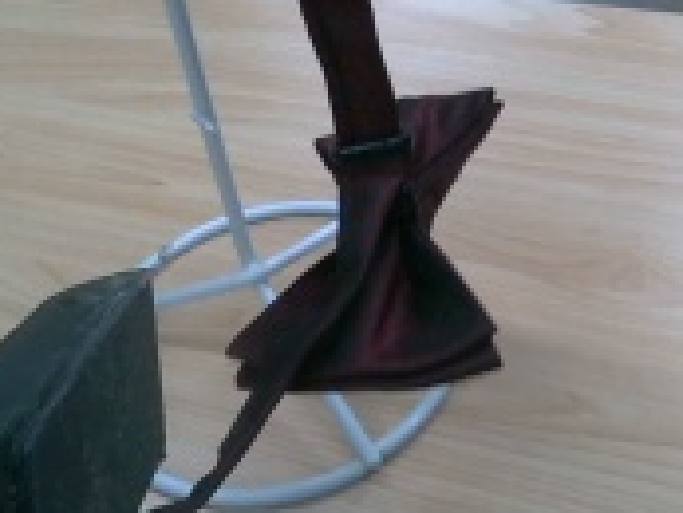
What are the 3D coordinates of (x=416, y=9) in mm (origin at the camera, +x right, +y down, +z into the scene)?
(41, -131, 458)

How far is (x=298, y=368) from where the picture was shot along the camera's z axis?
0.551 feet

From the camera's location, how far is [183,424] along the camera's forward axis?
0.947 ft

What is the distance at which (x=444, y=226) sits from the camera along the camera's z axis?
0.338m

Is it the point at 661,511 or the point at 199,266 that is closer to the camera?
the point at 661,511

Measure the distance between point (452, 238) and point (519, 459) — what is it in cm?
10.1

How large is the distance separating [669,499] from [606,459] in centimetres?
2.1

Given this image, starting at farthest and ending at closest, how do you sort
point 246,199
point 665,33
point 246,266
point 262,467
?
1. point 665,33
2. point 246,199
3. point 246,266
4. point 262,467

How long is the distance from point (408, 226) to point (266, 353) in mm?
40

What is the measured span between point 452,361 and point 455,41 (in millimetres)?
295

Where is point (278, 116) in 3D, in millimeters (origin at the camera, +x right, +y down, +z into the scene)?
(-29, -65, 406)

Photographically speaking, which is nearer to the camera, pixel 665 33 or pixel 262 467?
pixel 262 467

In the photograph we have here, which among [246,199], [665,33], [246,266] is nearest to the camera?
[246,266]

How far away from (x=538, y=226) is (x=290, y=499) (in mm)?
144

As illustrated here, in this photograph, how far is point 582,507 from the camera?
0.245m

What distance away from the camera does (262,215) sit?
0.351 m

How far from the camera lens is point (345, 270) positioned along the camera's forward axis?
0.571ft

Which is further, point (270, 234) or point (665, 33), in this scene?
point (665, 33)

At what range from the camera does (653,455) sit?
0.831ft

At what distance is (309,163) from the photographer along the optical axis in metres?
0.375

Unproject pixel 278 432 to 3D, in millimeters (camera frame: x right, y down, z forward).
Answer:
(-20, 57, 281)

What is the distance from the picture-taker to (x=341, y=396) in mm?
273

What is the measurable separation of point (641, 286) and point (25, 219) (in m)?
0.256
